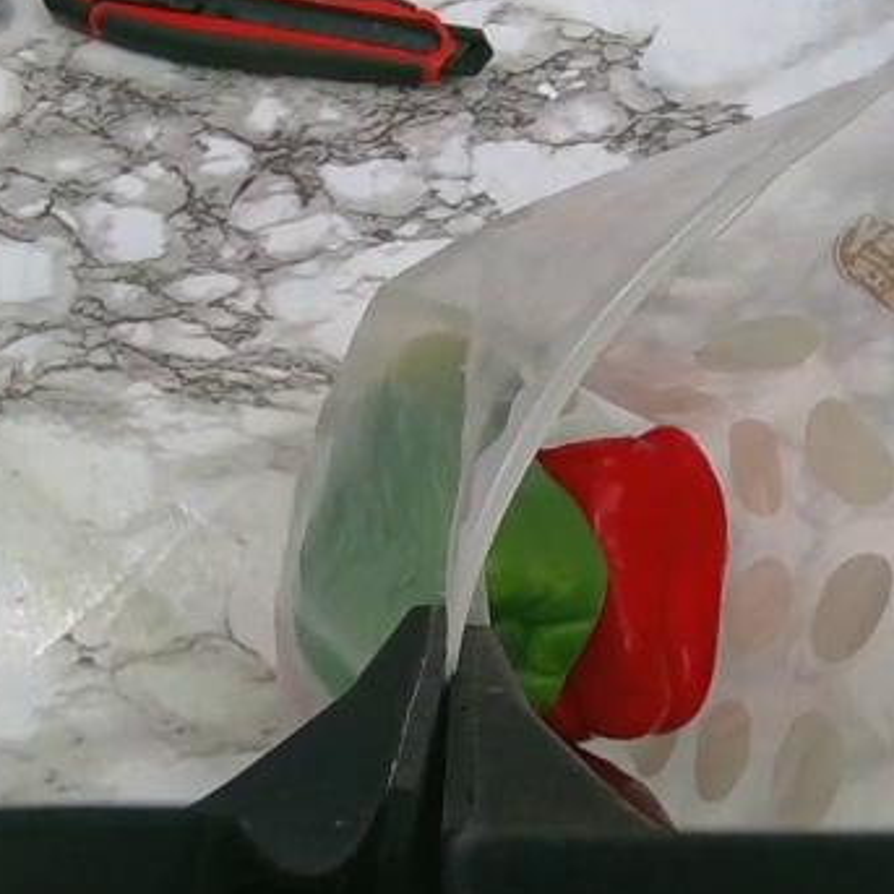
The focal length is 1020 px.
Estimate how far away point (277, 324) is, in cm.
37.2
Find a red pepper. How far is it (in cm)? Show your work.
Position in the image: (647, 493)
Endpoints: (631, 439), (640, 736)
Size in the image = sqrt((640 - 631)^2 + (736 - 439)^2) = 297 px
Actual size ≈ 7.6 cm
Depth = focal length * actual size / size in the image = 1020 * 7.6 / 297 = 26.1 cm
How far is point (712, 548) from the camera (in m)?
0.263
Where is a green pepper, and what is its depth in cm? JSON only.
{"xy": [548, 540], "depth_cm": 23.6}
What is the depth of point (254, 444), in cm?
36.5
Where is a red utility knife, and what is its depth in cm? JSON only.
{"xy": [160, 1], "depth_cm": 36.0}
